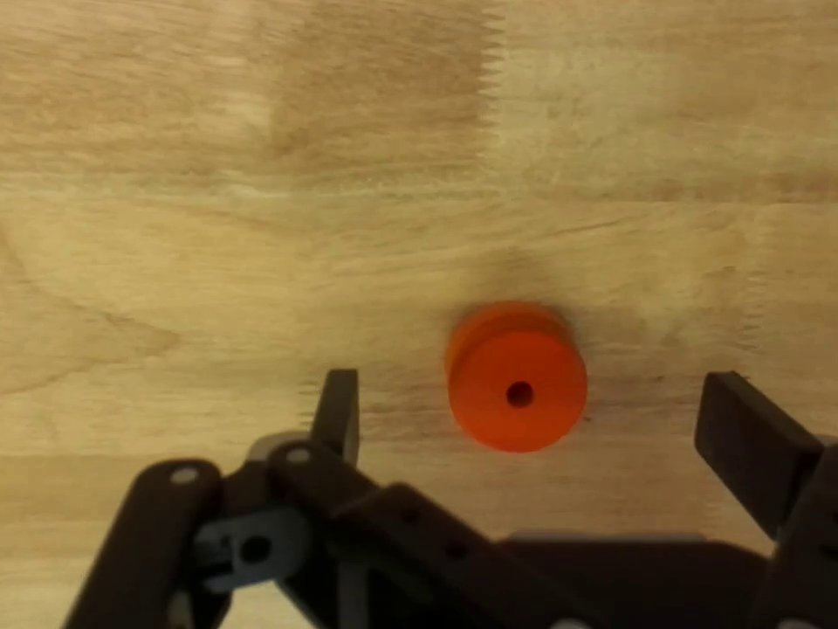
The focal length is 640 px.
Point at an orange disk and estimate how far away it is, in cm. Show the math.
Pixel: (518, 368)
Endpoints: (510, 301), (522, 452)
Span in the image = sqrt((522 - 510)^2 + (452 - 301)^2) = 151 px
Real span: about 4.1 cm
Depth = focal length * real span / span in the image = 640 * 4.1 / 151 = 17.4 cm
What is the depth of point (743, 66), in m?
0.165
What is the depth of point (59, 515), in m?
0.195
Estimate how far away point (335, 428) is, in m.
0.126
